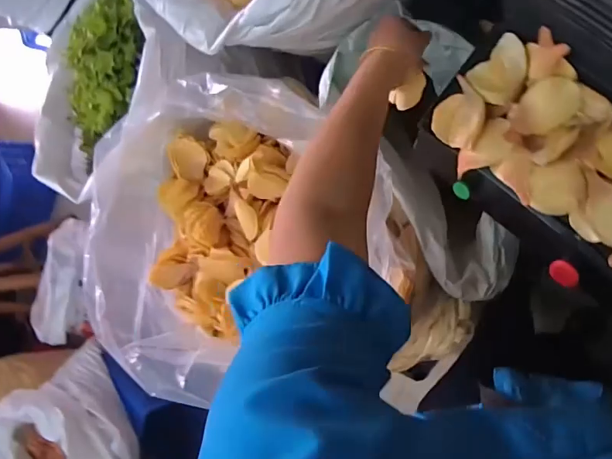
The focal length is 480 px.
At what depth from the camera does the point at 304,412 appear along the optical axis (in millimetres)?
188

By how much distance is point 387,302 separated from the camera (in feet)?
0.971

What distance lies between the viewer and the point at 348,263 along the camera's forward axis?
289mm

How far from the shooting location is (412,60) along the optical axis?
0.526 metres

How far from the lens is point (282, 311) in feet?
0.897

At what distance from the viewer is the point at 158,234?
0.948m

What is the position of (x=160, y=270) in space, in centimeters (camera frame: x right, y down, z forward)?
(-27.9, 7.3, 87.8)

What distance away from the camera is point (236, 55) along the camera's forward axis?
98.1 centimetres

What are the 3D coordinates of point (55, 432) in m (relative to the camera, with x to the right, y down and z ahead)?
(-0.775, 0.557, 1.177)

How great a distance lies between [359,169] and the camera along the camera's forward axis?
0.424 metres

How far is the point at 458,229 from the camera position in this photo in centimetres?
80.1

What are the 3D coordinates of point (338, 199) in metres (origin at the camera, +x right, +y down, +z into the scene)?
(0.027, -0.025, 0.391)
